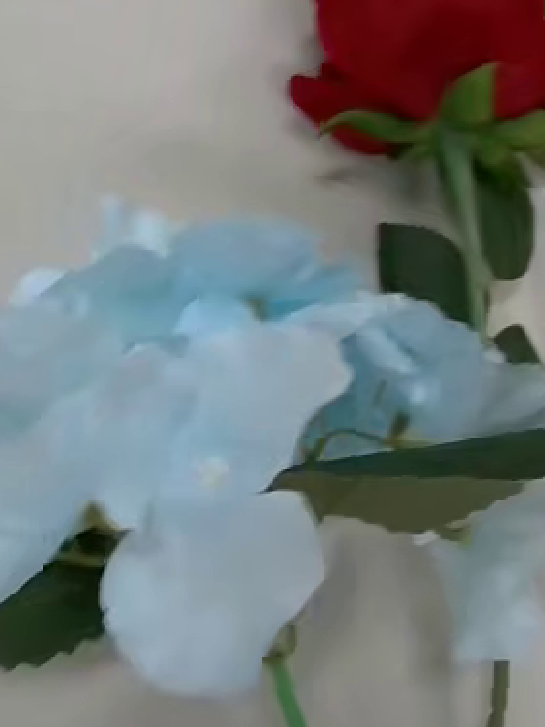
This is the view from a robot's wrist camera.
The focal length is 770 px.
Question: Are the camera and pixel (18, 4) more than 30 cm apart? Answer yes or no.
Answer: No.

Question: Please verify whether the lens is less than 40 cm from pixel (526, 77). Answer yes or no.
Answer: Yes.

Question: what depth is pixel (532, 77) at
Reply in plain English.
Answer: The camera depth at pixel (532, 77) is 21.8 cm.

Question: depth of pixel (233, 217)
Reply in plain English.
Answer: Along the camera's viewing axis, pixel (233, 217) is 24.4 cm out.

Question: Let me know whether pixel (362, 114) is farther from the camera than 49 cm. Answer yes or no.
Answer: No.

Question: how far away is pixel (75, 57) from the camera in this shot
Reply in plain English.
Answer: Pixel (75, 57) appears at a camera distance of 23.1 cm.

